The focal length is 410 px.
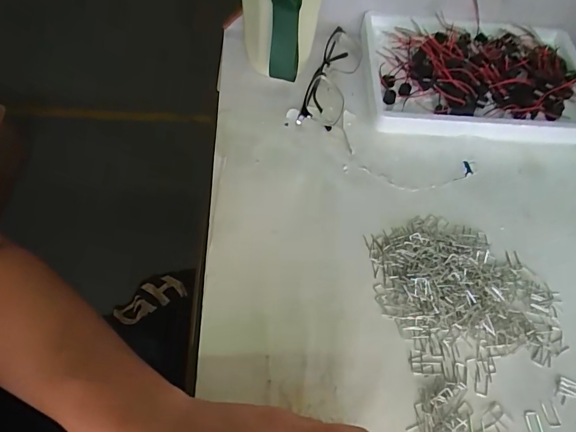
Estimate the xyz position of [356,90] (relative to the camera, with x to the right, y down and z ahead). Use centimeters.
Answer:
(7.3, -13.3, 43.3)

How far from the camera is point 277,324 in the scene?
11.92 inches

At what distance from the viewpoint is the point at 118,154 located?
1183mm

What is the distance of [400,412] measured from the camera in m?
0.274

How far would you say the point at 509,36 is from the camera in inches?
18.15

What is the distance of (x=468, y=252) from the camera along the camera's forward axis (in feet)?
1.093

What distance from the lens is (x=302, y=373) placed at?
28.2cm

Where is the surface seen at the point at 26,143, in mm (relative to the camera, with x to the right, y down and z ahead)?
(-763, -212, 1193)

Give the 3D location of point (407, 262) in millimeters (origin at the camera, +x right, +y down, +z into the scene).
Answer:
(97, 37, 330)

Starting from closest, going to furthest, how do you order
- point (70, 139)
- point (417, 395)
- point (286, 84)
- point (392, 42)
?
1. point (417, 395)
2. point (286, 84)
3. point (392, 42)
4. point (70, 139)

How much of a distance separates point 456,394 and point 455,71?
11.74 inches

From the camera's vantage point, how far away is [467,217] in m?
0.363

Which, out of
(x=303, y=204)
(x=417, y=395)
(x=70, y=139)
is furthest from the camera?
(x=70, y=139)

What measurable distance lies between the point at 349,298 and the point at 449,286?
0.077 metres

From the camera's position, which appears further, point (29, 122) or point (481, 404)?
point (29, 122)

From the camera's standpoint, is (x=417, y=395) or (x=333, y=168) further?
(x=333, y=168)

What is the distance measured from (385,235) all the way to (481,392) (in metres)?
0.134

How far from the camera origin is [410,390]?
0.282 m

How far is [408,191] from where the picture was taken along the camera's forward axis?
14.72 inches

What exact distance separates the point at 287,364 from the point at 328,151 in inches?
7.72

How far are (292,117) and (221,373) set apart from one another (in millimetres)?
244

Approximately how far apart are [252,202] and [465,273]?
0.594ft

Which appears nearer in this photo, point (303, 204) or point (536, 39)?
point (303, 204)
